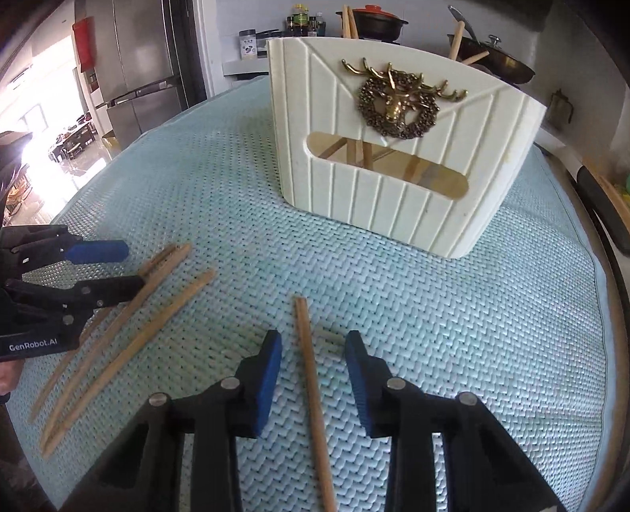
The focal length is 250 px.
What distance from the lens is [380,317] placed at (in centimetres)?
13.1

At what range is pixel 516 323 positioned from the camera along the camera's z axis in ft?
0.41

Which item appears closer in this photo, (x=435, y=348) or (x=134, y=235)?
(x=435, y=348)

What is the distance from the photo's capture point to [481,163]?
96mm

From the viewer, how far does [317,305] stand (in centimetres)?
13.6

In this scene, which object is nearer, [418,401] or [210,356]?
[418,401]

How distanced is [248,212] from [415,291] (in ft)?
0.45

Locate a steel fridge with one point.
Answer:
(132, 64)

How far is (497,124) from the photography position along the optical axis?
7.7 cm

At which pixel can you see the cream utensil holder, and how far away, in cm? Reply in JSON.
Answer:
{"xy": [400, 204], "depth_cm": 14.1}

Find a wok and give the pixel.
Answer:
[499,61]

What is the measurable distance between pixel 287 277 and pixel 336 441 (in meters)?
0.10

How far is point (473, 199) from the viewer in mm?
113

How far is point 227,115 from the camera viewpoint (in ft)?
1.11

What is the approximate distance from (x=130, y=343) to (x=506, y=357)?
0.24 metres

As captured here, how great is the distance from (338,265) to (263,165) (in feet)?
0.46

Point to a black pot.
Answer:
[379, 24]

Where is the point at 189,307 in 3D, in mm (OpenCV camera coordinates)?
(-77, 31, 134)

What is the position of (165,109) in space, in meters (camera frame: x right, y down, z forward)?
(-0.601, -0.613, 0.724)

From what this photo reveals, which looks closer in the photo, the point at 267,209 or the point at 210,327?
the point at 210,327

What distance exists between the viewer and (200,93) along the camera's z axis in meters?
0.62
